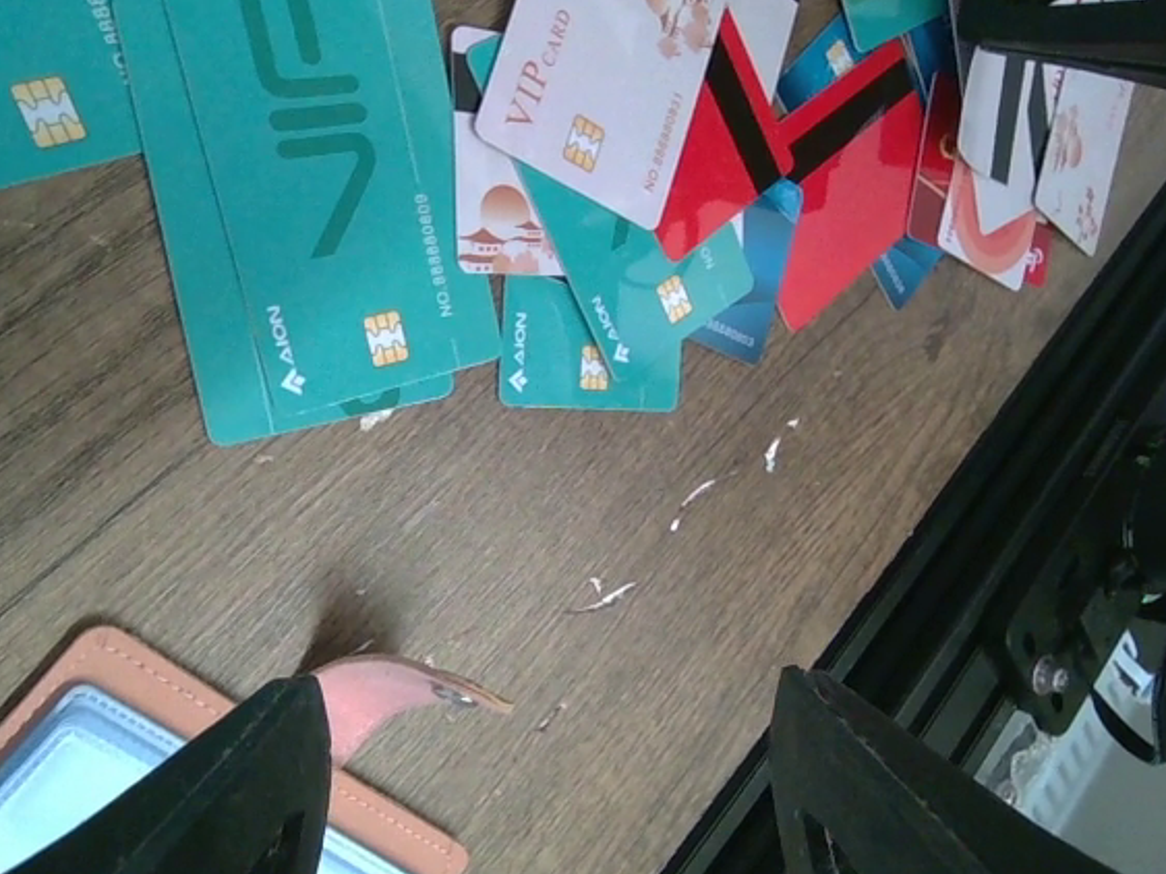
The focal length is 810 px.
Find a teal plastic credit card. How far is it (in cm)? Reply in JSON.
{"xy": [315, 73], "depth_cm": 16.4}
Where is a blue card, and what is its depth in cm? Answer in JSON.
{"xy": [738, 332], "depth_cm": 22.8}
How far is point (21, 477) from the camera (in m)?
0.146
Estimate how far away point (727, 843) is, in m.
0.250
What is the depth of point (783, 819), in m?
0.093
